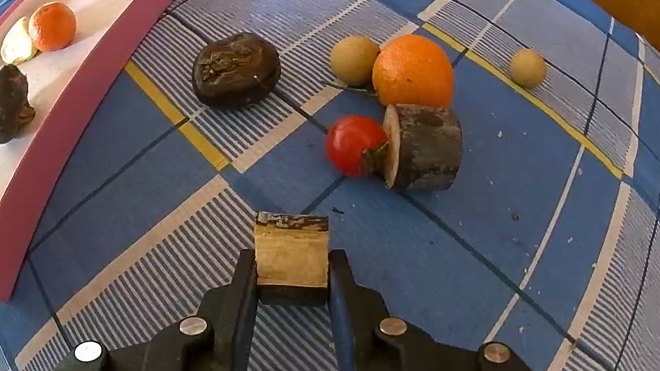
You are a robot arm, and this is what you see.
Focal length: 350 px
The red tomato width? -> The red tomato measures 2.5 cm across.
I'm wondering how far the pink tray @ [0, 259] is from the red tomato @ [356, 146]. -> The distance of the red tomato from the pink tray is about 17.3 cm.
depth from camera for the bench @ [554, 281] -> The depth at the bench is 12.0 cm.
